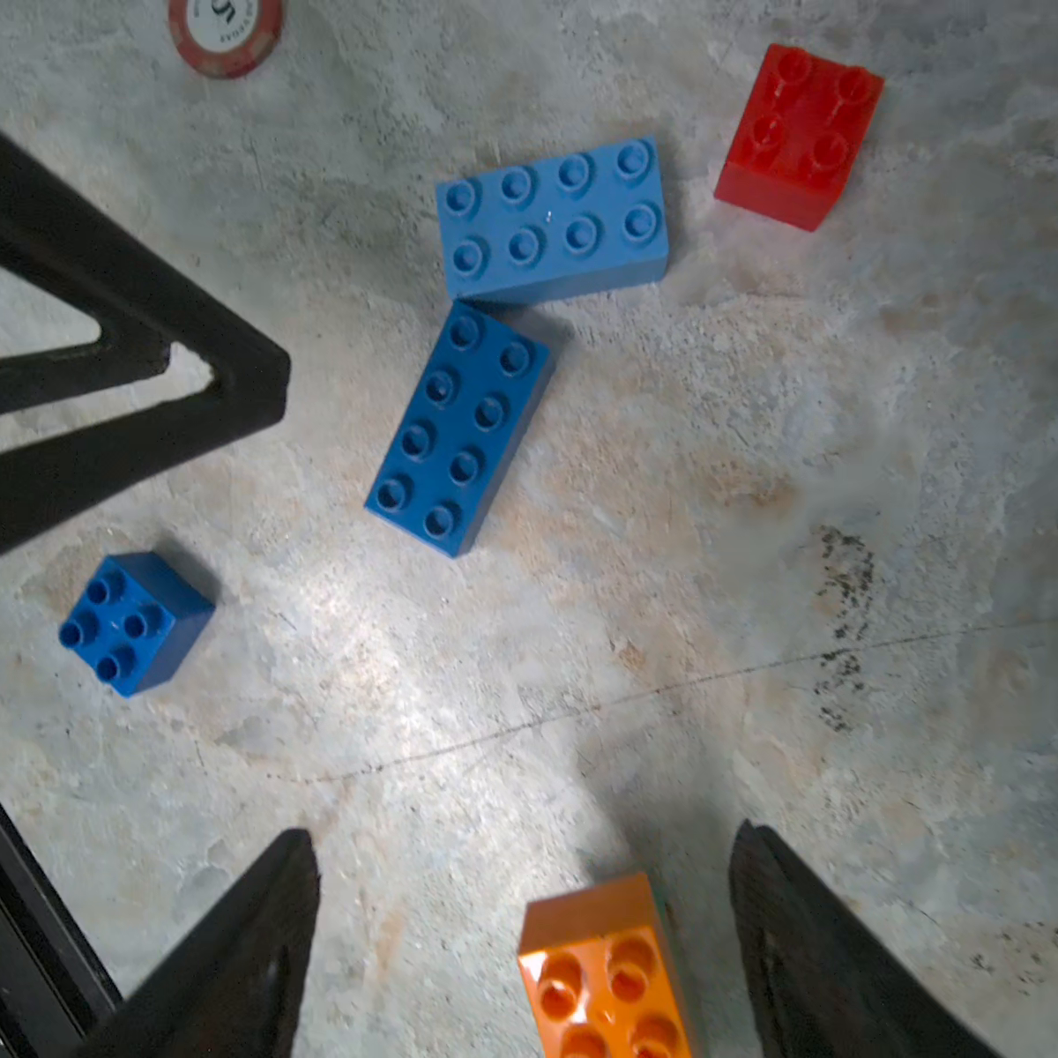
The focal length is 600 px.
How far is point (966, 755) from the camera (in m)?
0.174
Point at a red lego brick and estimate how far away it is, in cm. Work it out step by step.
Position in the image: (809, 108)
Edges: (743, 116), (855, 158)
Span in pixels = sqrt((855 - 743)**2 + (158 - 116)**2) = 120 px
True span ~ 3.0 cm
Distance from the camera = focal length * true span / span in pixels = 600 * 3.0 / 120 = 15.0 cm
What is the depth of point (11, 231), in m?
0.081
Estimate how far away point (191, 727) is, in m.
0.209
